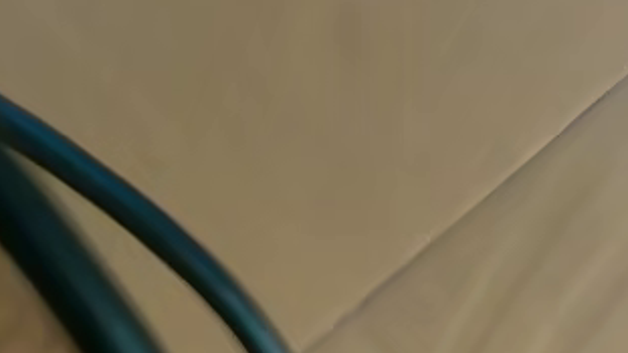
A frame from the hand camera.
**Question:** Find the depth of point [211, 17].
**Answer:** ~29.7 cm.

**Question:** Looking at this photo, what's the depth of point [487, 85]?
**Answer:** ~26.0 cm.

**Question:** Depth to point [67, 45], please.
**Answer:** ~33.1 cm.

